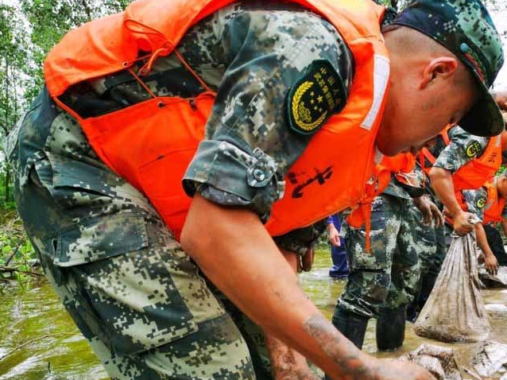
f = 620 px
- For the log: distance between the camouflage jacket sleeve at [257, 97] and the camouflage cap at [461, 40], in cm?
- 39.3 cm.
- what depth is the camouflage cap at [461, 40] at
Use cm.
- 109.8 cm.
